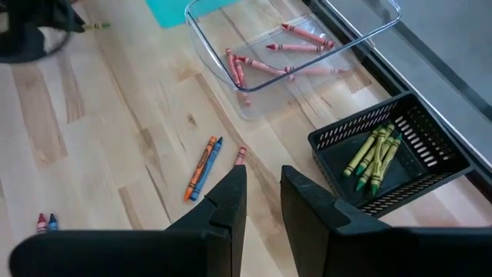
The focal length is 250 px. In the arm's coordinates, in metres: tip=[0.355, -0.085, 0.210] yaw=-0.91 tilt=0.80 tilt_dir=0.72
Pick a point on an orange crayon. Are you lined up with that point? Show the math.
Orange crayon: pixel (201, 168)
Going straight down, the gripper lands at: (262, 226)
Offset right in the picture ≈ -0.078 m
Offset up in the picture ≈ 0.072 m
Picture right, in the arm's axes = (cos(yaw), sin(yaw)) = (cos(-0.91), sin(-0.91)) = (0.614, -0.790)
Picture up, in the arm's axes = (-sin(yaw), cos(yaw)) = (0.790, 0.614)
Move = offset right × picture right + offset up × picture up = -0.078 × (0.614, -0.790) + 0.072 × (0.790, 0.614) = (0.009, 0.106) m
New position = tip + move = (0.355, -0.085) + (0.009, 0.106) = (0.364, 0.021) m
Distance to move = √(0.009² + 0.106²) = 0.106 m
Lined up (within 0.02 m)? 0.106 ≥ 0.02, so no
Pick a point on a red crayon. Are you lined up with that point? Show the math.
Red crayon: pixel (294, 29)
Going straight down, the gripper lands at: (262, 226)
Offset right in the picture ≈ 0.062 m
Offset up in the picture ≈ 0.308 m
Picture right, in the arm's axes = (cos(yaw), sin(yaw)) = (cos(-0.91), sin(-0.91)) = (0.614, -0.790)
Picture up, in the arm's axes = (-sin(yaw), cos(yaw)) = (0.790, 0.614)
Move = offset right × picture right + offset up × picture up = 0.062 × (0.614, -0.790) + 0.308 × (0.790, 0.614) = (0.281, 0.140) m
New position = tip + move = (0.355, -0.085) + (0.281, 0.140) = (0.636, 0.055) m
Distance to move = √(0.281² + 0.140²) = 0.314 m
Lined up (within 0.02 m)? 0.314 ≥ 0.02, so no
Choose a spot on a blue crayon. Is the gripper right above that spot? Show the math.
Blue crayon: pixel (198, 187)
Going straight down, the gripper lands at: (262, 226)
Offset right in the picture ≈ -0.080 m
Offset up in the picture ≈ 0.047 m
Picture right, in the arm's axes = (cos(yaw), sin(yaw)) = (cos(-0.91), sin(-0.91)) = (0.614, -0.790)
Picture up, in the arm's axes = (-sin(yaw), cos(yaw)) = (0.790, 0.614)
Move = offset right × picture right + offset up × picture up = -0.080 × (0.614, -0.790) + 0.047 × (0.790, 0.614) = (-0.012, 0.092) m
New position = tip + move = (0.355, -0.085) + (-0.012, 0.092) = (0.343, 0.007) m
Distance to move = √((-0.012)² + 0.092²) = 0.093 m
Lined up (within 0.02 m)? 0.093 ≥ 0.02, so no
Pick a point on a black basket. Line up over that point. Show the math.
Black basket: pixel (429, 162)
Going straight down, the gripper lands at: (262, 226)
Offset right in the picture ≈ 0.216 m
Offset up in the picture ≈ 0.076 m
Picture right, in the arm's axes = (cos(yaw), sin(yaw)) = (cos(-0.91), sin(-0.91)) = (0.614, -0.790)
Picture up, in the arm's axes = (-sin(yaw), cos(yaw)) = (0.790, 0.614)
Move = offset right × picture right + offset up × picture up = 0.216 × (0.614, -0.790) + 0.076 × (0.790, 0.614) = (0.193, -0.124) m
New position = tip + move = (0.355, -0.085) + (0.193, -0.124) = (0.548, -0.209) m
Distance to move = √(0.193² + (-0.124)²) = 0.229 m
Lined up already (within 0.02 m)? 0.229 ≥ 0.02, so no
